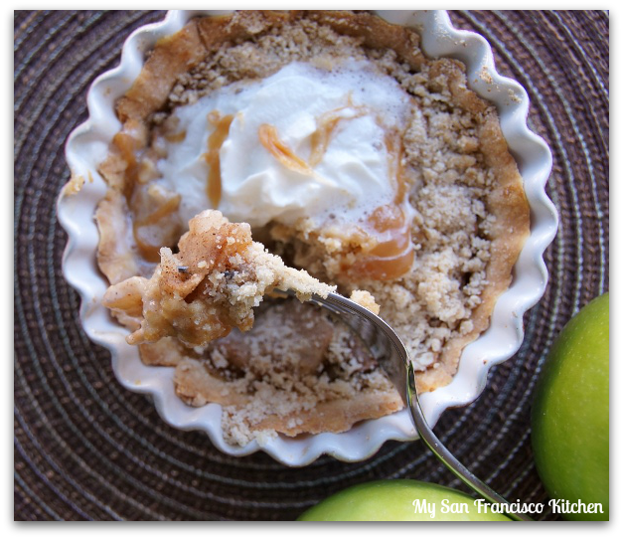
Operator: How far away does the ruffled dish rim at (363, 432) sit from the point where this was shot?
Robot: 23.5 cm
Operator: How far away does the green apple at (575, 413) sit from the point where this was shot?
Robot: 22.8 cm
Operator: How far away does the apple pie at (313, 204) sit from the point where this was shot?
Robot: 23.5 cm
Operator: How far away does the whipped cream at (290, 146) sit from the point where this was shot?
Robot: 23.4 cm
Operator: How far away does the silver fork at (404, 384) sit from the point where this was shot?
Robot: 22.6 cm
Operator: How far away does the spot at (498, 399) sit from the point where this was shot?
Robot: 25.5 cm
